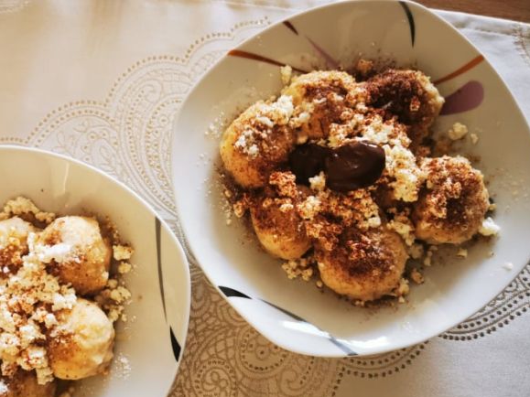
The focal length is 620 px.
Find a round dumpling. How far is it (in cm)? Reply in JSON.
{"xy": [363, 263], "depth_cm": 34.6}
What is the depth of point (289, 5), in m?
0.42
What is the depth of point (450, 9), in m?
0.42
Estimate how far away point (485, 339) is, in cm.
38.2
